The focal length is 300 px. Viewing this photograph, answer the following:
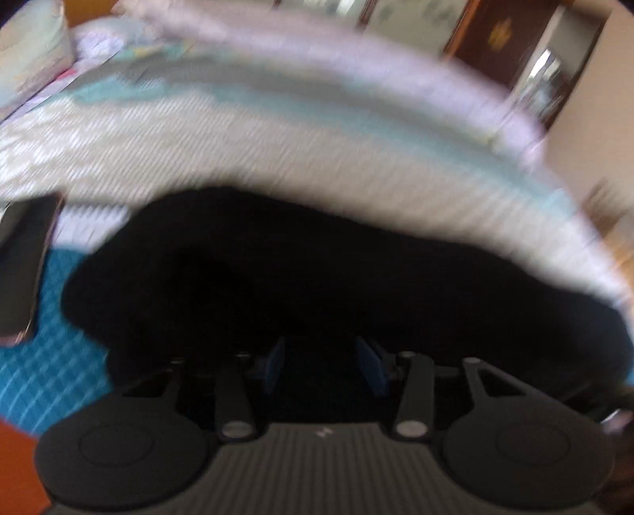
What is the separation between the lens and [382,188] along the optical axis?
0.353 meters

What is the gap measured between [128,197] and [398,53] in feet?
3.587

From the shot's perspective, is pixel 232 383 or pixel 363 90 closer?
pixel 232 383

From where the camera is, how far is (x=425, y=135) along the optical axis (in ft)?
1.860

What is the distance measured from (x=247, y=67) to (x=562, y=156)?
2.216 meters

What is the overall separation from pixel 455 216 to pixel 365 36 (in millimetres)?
974

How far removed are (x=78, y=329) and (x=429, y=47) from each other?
2.528 meters

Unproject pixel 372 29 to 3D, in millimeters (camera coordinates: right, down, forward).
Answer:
(354, -1797, 1615)

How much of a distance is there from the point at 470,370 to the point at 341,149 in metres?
0.376

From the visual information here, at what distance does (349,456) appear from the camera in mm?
52

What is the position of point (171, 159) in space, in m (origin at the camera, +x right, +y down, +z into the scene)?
(-0.167, -0.124, 0.276)

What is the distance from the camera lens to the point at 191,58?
1.678ft

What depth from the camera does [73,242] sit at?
0.580ft

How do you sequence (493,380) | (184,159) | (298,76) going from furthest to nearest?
(298,76)
(184,159)
(493,380)

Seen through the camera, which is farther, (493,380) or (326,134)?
(326,134)

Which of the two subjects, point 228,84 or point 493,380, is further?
point 228,84

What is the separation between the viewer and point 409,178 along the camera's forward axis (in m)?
0.398

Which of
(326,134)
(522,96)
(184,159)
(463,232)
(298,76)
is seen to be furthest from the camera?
(522,96)

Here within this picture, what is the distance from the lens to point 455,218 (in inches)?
14.38

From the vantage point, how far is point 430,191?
1.290 feet

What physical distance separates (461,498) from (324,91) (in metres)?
0.684

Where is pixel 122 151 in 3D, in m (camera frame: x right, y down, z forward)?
(-0.234, -0.141, 0.262)

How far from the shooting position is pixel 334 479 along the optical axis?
0.151 feet
